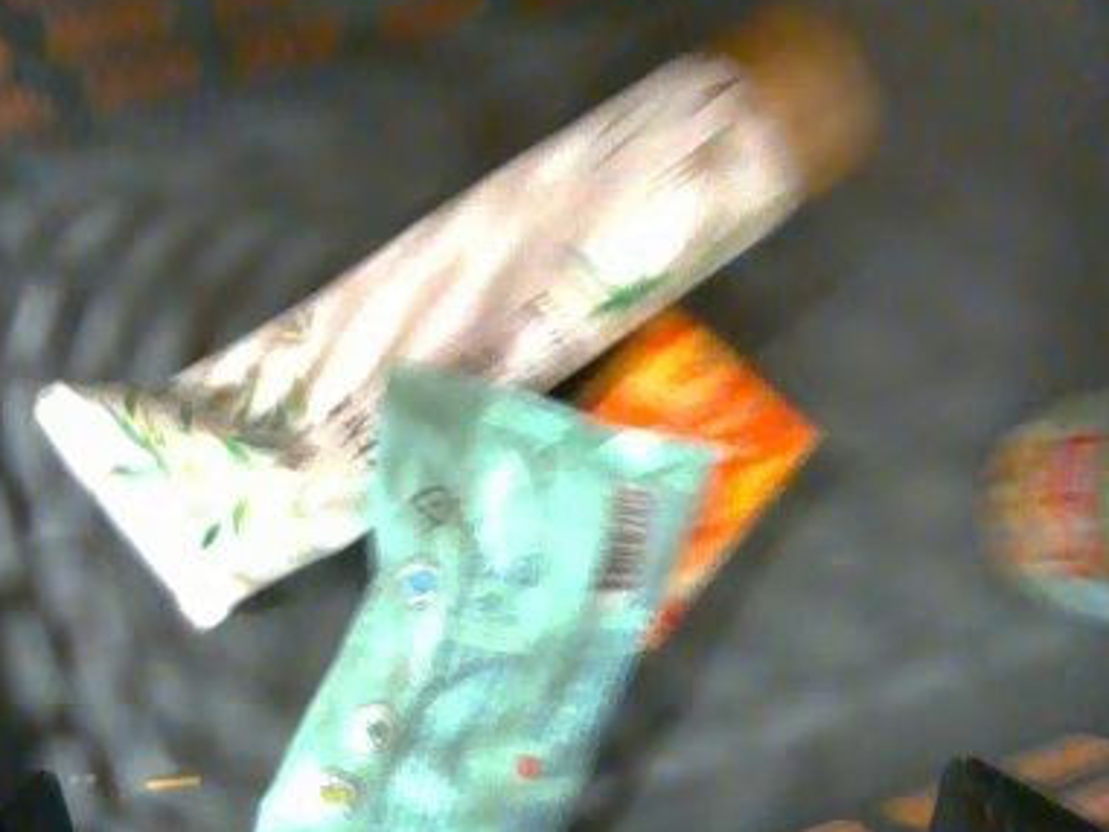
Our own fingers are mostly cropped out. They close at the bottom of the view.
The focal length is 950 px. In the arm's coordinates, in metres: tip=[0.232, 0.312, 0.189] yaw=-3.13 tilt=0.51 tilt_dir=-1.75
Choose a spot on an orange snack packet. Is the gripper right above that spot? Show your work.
Orange snack packet: at (676, 385)
Going straight down, the gripper lands at: (447, 659)
Offset right in the picture ≈ 0.058 m
Offset up in the picture ≈ 0.065 m
Picture right, in the arm's axes = (cos(yaw), sin(yaw)) = (cos(-3.13), sin(-3.13)) = (-1.000, -0.012)
Picture up, in the arm's axes = (-sin(yaw), cos(yaw)) = (0.012, -1.000)
Move = offset right · picture right + offset up · picture up = 0.058 · (-1.000, -0.012) + 0.065 · (0.012, -1.000) = (-0.057, -0.066) m
Target = tip + move = (0.232, 0.312) + (-0.057, -0.066) = (0.175, 0.246) m
Distance to move = √((-0.057)² + (-0.066)²) = 0.087 m
Lined up (within 0.02 m)? 0.087 ≥ 0.02, so no
